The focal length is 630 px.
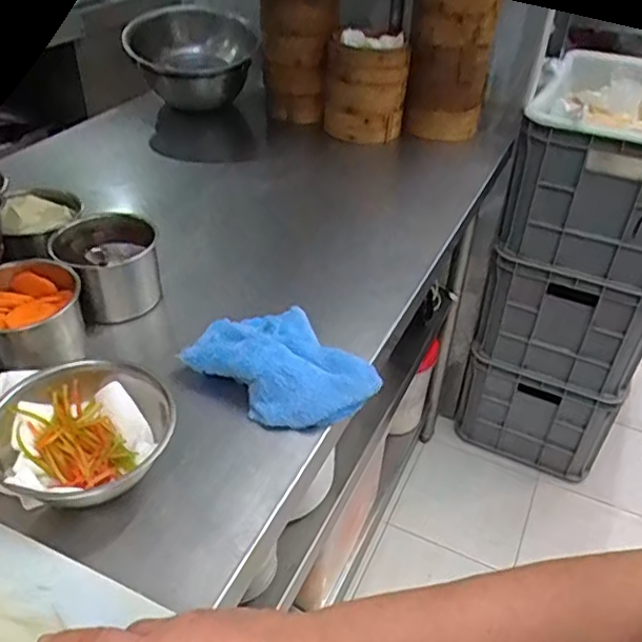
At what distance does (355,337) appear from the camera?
1.251 meters

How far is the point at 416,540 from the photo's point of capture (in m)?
1.487

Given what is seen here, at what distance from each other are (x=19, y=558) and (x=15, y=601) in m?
0.033

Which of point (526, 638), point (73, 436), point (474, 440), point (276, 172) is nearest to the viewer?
point (526, 638)

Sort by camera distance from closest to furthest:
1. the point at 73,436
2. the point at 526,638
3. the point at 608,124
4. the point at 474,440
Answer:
the point at 526,638 < the point at 73,436 < the point at 608,124 < the point at 474,440

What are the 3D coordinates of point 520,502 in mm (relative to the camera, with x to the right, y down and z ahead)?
(516, 470, 1630)

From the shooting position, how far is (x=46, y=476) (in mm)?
527

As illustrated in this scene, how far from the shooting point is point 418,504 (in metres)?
1.651

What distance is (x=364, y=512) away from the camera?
123.3 centimetres

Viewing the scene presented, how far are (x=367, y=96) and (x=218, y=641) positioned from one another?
0.883m

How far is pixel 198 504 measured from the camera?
0.556 meters

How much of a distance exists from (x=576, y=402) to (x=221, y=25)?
1105mm

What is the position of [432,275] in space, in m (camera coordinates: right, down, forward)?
(0.220, -0.091, 1.246)

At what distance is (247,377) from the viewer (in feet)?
2.055

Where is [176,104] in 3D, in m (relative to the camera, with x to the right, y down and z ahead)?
(-0.268, -0.401, 1.168)

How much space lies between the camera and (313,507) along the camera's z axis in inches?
36.03

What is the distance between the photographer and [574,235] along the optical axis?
1231 millimetres

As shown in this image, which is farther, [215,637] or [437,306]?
[437,306]

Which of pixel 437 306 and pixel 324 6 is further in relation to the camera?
pixel 437 306

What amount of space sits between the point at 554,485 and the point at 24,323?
1.407m

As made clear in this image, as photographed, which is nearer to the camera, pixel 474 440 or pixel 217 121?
pixel 217 121

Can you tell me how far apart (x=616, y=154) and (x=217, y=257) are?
0.715 m

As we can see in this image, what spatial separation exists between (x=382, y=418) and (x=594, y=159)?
0.585 metres
